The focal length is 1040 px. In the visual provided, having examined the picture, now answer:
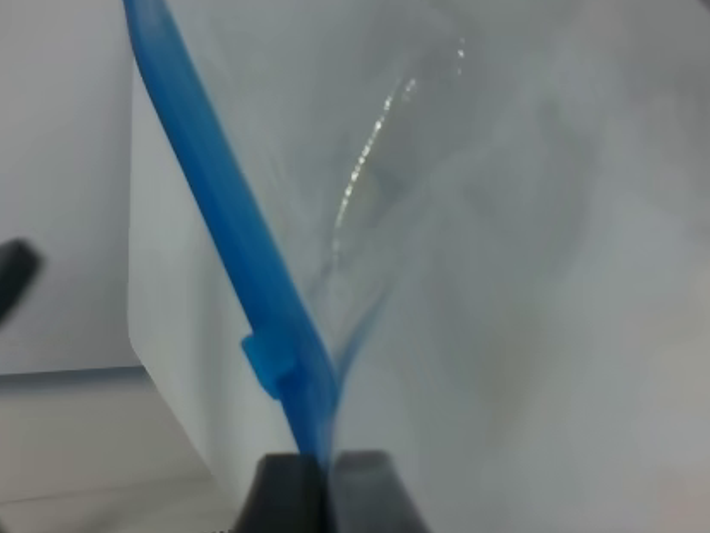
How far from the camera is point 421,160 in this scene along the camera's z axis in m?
0.36

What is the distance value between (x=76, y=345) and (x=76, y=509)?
476mm

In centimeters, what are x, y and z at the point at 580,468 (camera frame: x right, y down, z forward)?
(6.2, 5.6, 29.6)

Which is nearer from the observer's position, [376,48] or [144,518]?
[376,48]

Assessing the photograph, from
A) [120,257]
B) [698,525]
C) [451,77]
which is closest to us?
[698,525]

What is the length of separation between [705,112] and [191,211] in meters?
0.42

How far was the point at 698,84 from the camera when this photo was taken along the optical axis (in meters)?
0.26

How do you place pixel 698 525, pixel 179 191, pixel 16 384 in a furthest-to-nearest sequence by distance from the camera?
pixel 16 384 > pixel 179 191 > pixel 698 525

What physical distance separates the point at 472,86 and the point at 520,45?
0.083 ft

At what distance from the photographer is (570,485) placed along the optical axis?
11.74 inches

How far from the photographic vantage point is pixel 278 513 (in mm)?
100

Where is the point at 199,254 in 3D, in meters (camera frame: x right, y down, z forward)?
(-0.094, -0.007, 0.627)

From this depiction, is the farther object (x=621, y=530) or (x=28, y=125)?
(x=28, y=125)

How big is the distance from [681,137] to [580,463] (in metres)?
0.09

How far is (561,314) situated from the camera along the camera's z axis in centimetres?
30.2

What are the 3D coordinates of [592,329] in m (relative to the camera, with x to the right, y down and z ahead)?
(0.065, 0.017, 0.293)

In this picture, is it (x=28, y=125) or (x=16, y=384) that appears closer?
(x=28, y=125)

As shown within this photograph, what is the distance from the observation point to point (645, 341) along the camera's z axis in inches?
10.90

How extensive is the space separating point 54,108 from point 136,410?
54.5 centimetres

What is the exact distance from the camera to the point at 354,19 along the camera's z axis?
0.39 m

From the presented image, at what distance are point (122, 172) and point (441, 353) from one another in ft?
1.83

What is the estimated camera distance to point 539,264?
1.020ft

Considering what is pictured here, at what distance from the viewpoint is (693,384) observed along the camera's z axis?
0.868ft
